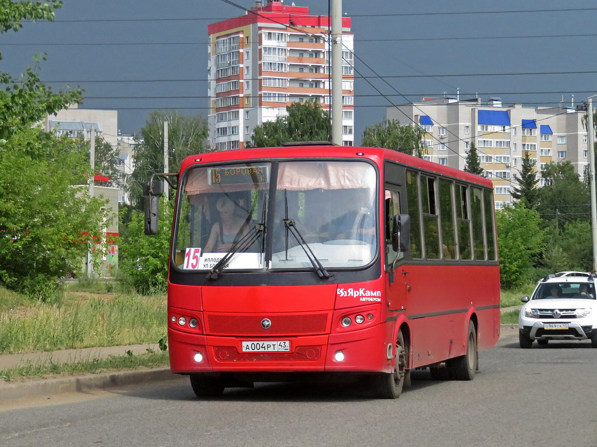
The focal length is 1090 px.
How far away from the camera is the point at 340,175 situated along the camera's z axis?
39.9 ft

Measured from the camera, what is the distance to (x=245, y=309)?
38.4 ft

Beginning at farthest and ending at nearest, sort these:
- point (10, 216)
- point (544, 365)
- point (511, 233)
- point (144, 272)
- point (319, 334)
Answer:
point (511, 233) → point (144, 272) → point (10, 216) → point (544, 365) → point (319, 334)

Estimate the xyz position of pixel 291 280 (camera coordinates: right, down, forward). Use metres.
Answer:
(-0.07, 0.61, 11.64)

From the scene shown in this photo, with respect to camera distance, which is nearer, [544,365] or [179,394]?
[179,394]

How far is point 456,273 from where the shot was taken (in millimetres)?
15008

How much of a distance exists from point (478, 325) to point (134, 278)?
76.0ft

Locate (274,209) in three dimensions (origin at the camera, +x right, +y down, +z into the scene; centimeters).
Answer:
(-26, -15, 1201)

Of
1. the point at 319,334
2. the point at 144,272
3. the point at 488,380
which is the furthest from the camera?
the point at 144,272

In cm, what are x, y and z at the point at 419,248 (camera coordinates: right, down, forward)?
(147, 30, 1325)

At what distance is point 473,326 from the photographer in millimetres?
16192

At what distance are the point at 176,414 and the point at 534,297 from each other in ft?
54.4

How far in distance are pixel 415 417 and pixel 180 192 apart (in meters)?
3.94

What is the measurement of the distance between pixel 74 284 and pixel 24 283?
16.7 meters

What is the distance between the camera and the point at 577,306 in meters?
24.5

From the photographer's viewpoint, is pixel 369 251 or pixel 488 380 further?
pixel 488 380

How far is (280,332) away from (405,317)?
1695 mm

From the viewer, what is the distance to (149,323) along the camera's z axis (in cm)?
2222

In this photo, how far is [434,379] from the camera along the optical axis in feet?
52.4

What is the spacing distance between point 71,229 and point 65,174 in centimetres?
147

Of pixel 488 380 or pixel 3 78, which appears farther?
pixel 3 78

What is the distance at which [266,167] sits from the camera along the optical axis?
12.3 metres

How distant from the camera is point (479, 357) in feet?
69.6
